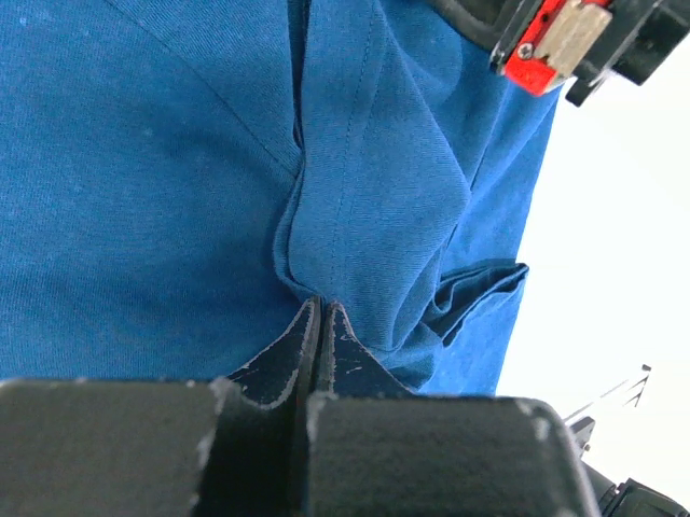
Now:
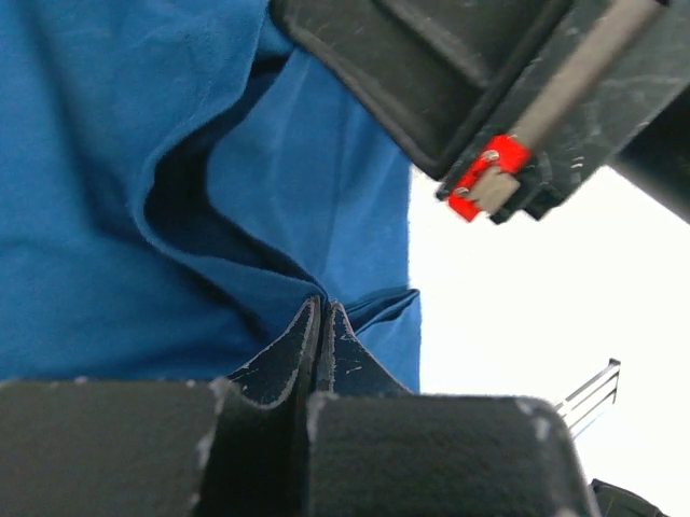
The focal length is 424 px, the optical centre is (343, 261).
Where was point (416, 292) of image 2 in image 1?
[526, 267]
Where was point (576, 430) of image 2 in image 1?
[598, 427]
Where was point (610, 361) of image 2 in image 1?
[643, 366]
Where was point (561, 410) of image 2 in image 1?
[589, 408]
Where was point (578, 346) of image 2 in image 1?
[623, 347]
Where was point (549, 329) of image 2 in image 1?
[607, 325]
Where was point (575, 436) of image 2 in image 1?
[596, 433]
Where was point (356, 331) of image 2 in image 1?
[472, 298]
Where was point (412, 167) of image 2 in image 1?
[546, 132]
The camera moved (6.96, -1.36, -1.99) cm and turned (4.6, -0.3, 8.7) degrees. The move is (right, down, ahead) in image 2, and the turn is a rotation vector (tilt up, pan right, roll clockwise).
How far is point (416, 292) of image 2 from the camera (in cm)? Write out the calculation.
In image 1: (526, 267)
Lens distortion: small
With the camera's turn undone = (526, 267) rotated by (-4.6, 0.3, -8.7) degrees = (530, 273)
Shift in x = 530 − 416 = 114 px
Pixels from centre = 530 − 343 = 187 px
Depth = (focal length × move right − pixels from centre × move ahead) ÷ shift = (424 × 6.96 − 187 × (-1.99)) ÷ 114 = (2951.04 − (-372.13)) ÷ 114 = 3323.17 ÷ 114 = 29.2 cm
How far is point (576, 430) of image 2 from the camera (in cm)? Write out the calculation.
In image 1: (598, 427)
Lens distortion: small
With the camera's turn undone = (598, 427) rotated by (-4.6, 0.3, -8.7) degrees = (635, 425)
Shift in x = 635 − 576 = 59 px
Pixels from centre = 635 − 343 = 292 px
Depth = (focal length × move right − pixels from centre × move ahead) ÷ shift = (424 × 6.96 − 292 × (-1.99)) ÷ 59 = (2951.04 − (-581.08)) ÷ 59 = 3532.12 ÷ 59 = 59.9 cm
